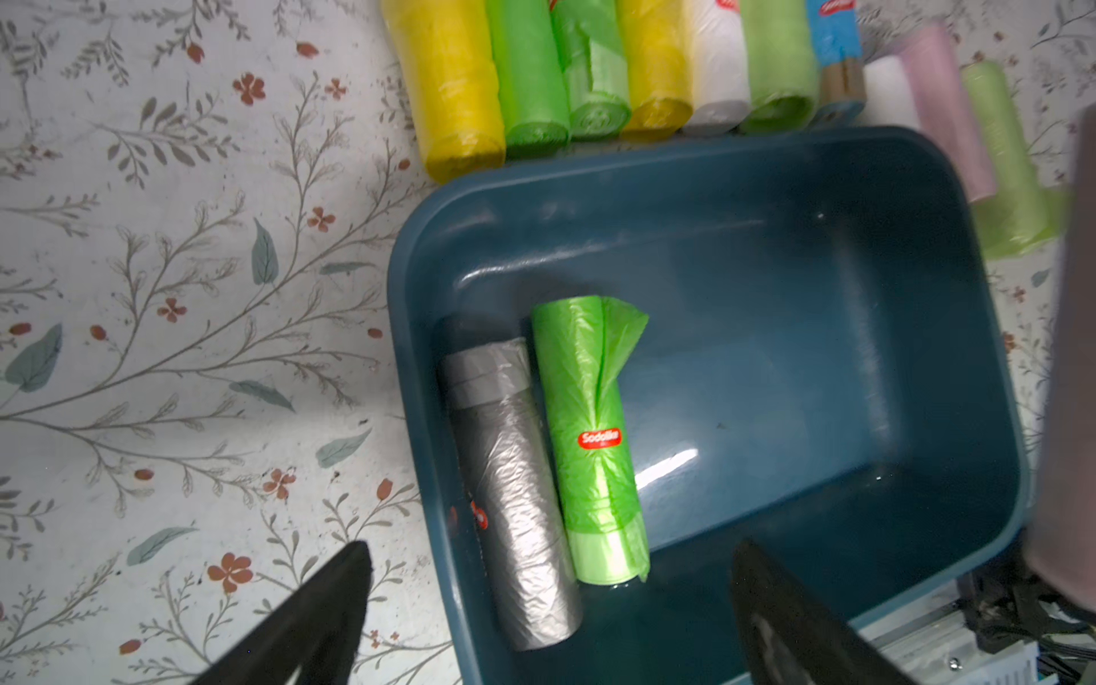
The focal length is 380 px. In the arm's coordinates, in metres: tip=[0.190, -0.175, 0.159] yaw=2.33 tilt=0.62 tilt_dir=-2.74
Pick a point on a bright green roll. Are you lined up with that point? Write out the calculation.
Bright green roll: pixel (782, 60)
Where the gripper would land if lowered vertically: (498, 471)
Error right in the image ≈ 0.183 m
Error up in the image ≈ 0.236 m
Image right, in the arm's axes = (cos(yaw), sin(yaw)) = (cos(2.33), sin(2.33)) = (-0.688, 0.725)
Image up, in the arm's axes = (-sin(yaw), cos(yaw)) = (-0.725, -0.688)
Move = error right * image right + error up * image up = 0.183 * (-0.688, 0.725) + 0.236 * (-0.725, -0.688) = (-0.297, -0.030) m
New position = tip + move = (0.190, -0.175) + (-0.297, -0.030) = (-0.107, -0.205) m
Length of the move = sqrt((-0.297)^2 + (-0.030)^2) = 0.299 m
Lined up (within 0.02 m)? 0.299 >= 0.02, so no
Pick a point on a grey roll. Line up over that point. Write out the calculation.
Grey roll: pixel (488, 379)
Where the gripper would land if lowered vertically: (498, 471)
Error right in the image ≈ -0.006 m
Error up in the image ≈ 0.043 m
Image right, in the arm's axes = (cos(yaw), sin(yaw)) = (cos(2.33), sin(2.33)) = (-0.688, 0.725)
Image up, in the arm's axes = (-sin(yaw), cos(yaw)) = (-0.725, -0.688)
Move = error right * image right + error up * image up = -0.006 * (-0.688, 0.725) + 0.043 * (-0.725, -0.688) = (-0.027, -0.034) m
New position = tip + move = (0.190, -0.175) + (-0.027, -0.034) = (0.163, -0.209) m
Length of the move = sqrt((-0.027)^2 + (-0.034)^2) = 0.043 m
Lined up already (within 0.02 m)? 0.043 >= 0.02, so no
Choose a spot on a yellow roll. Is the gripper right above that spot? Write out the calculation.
Yellow roll: pixel (439, 32)
Where the gripper would land if lowered vertically: (498, 471)
Error right in the image ≈ -0.033 m
Error up in the image ≈ 0.212 m
Image right, in the arm's axes = (cos(yaw), sin(yaw)) = (cos(2.33), sin(2.33)) = (-0.688, 0.725)
Image up, in the arm's axes = (-sin(yaw), cos(yaw)) = (-0.725, -0.688)
Move = error right * image right + error up * image up = -0.033 * (-0.688, 0.725) + 0.212 * (-0.725, -0.688) = (-0.131, -0.170) m
New position = tip + move = (0.190, -0.175) + (-0.131, -0.170) = (0.059, -0.345) m
Length of the move = sqrt((-0.131)^2 + (-0.170)^2) = 0.215 m
Lined up (within 0.02 m)? 0.215 >= 0.02, so no
